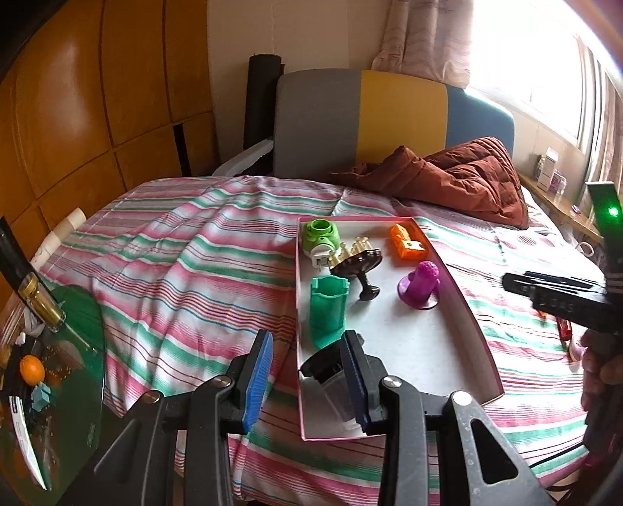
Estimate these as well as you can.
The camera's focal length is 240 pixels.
1. Guess how far the pink-rimmed white tray located at (448, 343) is from the lens.
21.9 cm
2. The orange block located at (409, 241) or the headboard located at (401, 113): which one is farther away from the camera?
the headboard
3. Tell me how far into the scene the surface at (162, 204) sits, measured from the camera.
50.1 cm
4. Would you say the surface at (409, 95) sits under 30 cm away from the camera?
no
